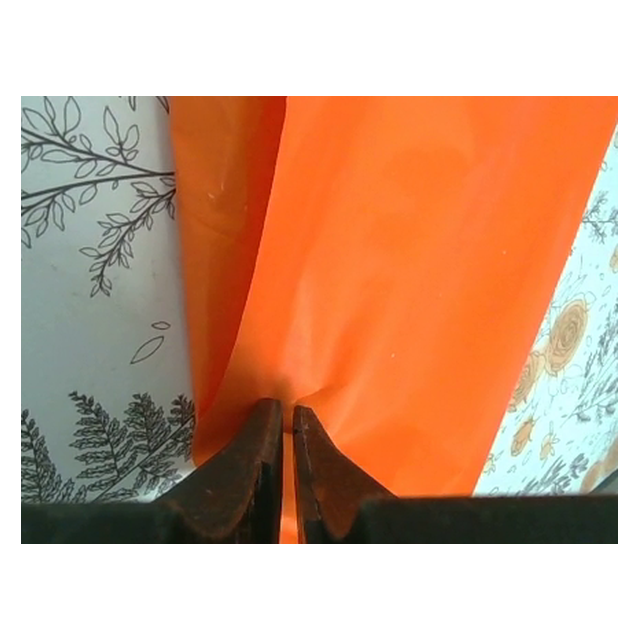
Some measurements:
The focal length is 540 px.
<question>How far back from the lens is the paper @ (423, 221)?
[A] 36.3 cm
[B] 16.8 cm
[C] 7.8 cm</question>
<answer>[B]</answer>
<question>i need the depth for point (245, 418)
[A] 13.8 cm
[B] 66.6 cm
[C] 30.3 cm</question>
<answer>[A]</answer>
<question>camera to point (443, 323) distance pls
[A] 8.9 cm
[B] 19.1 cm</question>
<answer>[B]</answer>
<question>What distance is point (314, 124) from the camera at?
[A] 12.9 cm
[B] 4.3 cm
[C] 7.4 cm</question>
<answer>[A]</answer>
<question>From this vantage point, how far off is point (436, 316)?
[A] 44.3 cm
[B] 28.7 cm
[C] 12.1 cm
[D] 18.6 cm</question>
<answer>[D]</answer>
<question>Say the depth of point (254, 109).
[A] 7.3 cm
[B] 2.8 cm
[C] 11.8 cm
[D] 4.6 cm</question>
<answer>[C]</answer>
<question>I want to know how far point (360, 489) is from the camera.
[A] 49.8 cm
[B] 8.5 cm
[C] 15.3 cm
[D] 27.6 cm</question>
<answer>[B]</answer>
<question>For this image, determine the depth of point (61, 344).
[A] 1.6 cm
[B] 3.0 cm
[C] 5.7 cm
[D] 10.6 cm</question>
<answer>[D]</answer>
